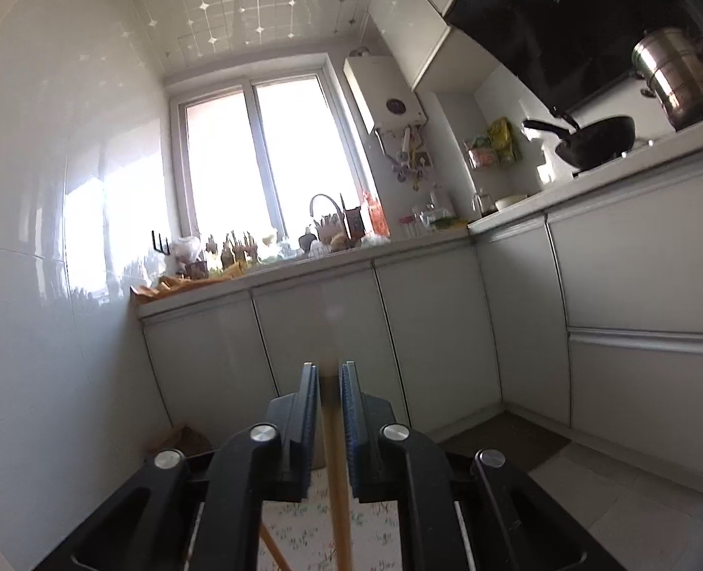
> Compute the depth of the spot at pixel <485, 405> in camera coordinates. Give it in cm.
Approx. 107.9cm
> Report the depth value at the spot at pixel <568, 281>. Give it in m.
Approx. 0.685m
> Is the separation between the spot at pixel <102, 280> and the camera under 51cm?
Nope
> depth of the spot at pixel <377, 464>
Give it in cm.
Approx. 6.5cm
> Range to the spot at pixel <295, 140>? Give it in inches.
Approx. 67.2in
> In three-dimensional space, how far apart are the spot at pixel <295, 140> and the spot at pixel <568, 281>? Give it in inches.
Approx. 63.7in
